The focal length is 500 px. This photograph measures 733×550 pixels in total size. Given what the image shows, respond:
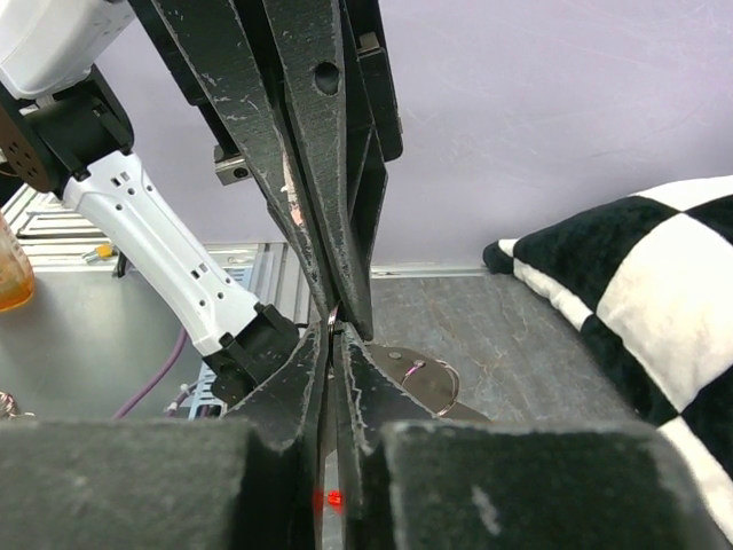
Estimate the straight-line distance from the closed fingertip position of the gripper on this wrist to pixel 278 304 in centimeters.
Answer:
55.6

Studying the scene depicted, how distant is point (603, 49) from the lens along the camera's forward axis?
0.613m

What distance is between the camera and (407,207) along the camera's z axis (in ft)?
2.478

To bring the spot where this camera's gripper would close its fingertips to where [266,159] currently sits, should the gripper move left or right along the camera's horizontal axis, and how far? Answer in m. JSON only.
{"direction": "left", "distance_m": 0.019}

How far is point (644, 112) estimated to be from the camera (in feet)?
2.192

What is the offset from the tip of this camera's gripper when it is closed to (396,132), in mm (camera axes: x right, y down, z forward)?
(22, -73, 47)

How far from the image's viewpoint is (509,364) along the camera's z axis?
0.614 meters

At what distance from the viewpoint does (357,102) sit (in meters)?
0.171

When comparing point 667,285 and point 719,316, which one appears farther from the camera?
point 667,285

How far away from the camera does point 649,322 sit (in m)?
0.526

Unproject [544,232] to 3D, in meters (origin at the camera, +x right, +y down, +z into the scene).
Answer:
(0.232, -0.056, 0.663)

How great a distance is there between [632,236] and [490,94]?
247 mm

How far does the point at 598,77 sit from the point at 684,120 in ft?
0.473

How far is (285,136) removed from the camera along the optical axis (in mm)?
146

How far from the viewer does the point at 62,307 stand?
682 millimetres

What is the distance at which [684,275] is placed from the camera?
50.3cm

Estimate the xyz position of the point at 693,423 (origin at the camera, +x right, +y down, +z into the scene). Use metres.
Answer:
(0.310, 0.141, 0.486)

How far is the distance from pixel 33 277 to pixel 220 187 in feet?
1.063

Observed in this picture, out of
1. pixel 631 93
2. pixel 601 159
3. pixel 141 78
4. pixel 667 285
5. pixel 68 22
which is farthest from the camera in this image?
pixel 601 159

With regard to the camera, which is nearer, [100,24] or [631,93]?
[100,24]

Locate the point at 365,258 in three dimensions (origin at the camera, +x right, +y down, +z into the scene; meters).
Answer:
(-0.001, -0.006, 0.179)

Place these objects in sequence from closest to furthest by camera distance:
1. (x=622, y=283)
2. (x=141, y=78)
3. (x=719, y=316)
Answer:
(x=719, y=316)
(x=622, y=283)
(x=141, y=78)

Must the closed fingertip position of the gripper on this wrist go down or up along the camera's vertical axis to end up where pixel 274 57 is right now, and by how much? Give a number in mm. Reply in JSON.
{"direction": "up", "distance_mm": 80}

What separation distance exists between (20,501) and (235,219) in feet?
2.501

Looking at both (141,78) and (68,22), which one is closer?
(68,22)

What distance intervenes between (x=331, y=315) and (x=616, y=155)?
0.685 m

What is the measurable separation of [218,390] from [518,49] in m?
0.523
